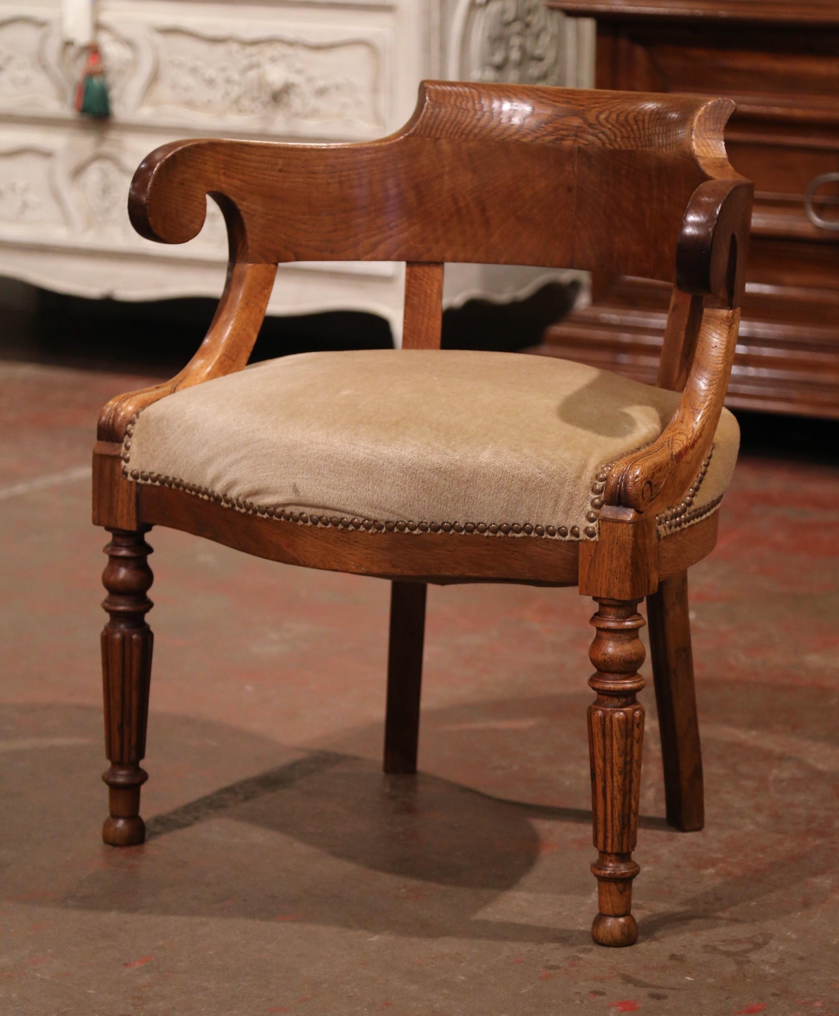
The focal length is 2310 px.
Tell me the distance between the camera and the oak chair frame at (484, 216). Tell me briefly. The oak chair frame at (484, 216) sits about 2.30 meters away.
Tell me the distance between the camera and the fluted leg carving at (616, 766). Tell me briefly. The fluted leg carving at (616, 766) sits about 1.97 meters away.
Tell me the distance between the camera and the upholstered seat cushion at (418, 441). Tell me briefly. The upholstered seat cushion at (418, 441) sits about 1.95 meters away.
